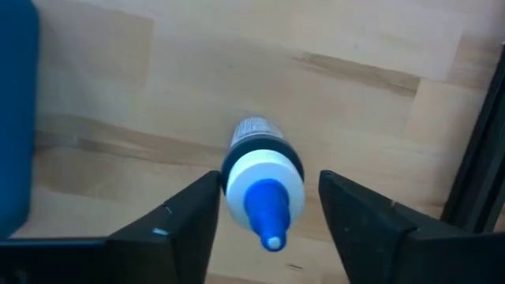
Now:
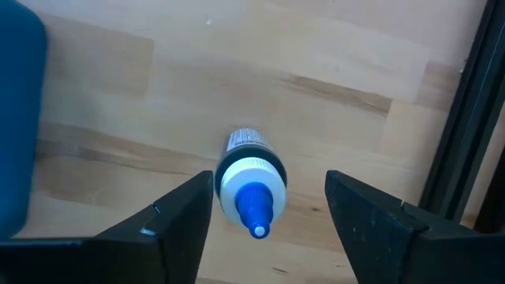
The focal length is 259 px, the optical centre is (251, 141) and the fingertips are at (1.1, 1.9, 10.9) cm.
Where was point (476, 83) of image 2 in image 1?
out of view
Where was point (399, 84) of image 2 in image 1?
[429, 60]
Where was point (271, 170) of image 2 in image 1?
[285, 162]
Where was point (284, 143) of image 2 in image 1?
[298, 129]
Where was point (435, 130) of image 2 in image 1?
[469, 112]
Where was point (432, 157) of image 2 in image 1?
[464, 142]
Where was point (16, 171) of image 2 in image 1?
[13, 165]
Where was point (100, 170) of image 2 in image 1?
[102, 161]
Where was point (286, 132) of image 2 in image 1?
[301, 117]
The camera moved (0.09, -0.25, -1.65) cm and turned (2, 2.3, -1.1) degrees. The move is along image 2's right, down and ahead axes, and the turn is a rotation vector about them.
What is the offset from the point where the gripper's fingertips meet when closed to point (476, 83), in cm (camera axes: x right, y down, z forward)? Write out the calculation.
Match in image 1: out of view, so can't triangulate
Depth by eye ≈ 18.5 cm
Right of the camera ≈ 16.3 cm
Down from the camera ≈ -4.2 cm
From the fingertips = (right, down, depth) - fingertips = (16.3, -4.2, 18.5) - (1.1, 1.9, 10.9) = (15.2, -6.1, 7.6) cm
Is that point where the fingertips would close? no
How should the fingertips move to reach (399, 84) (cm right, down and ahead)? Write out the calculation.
Match in image 1: (429, 60)
Lens distortion: small
Corrected for the turn = (429, 60) rotated by (-2, -2.3, 1.1) degrees = (414, 75)
Shift in x = 414 - 399 = 15 px
Pixels from centre = 414 - 251 = 163 px
Depth = (focal length · move right - pixels from centre · move ahead) / shift = (259 · 0.09 - 163 · (-1.65)) / 15 = (23.31 - (-268.95)) / 15 = 292.26 / 15 = 19.5 cm
Right of the camera ≈ 11.3 cm
Down from the camera ≈ -4.4 cm
From the fingertips = (right, down, depth) - fingertips = (11.3, -4.4, 19.5) - (1.1, 1.9, 10.9) = (10.2, -6.3, 8.6) cm
Is that point where the fingertips would close? no
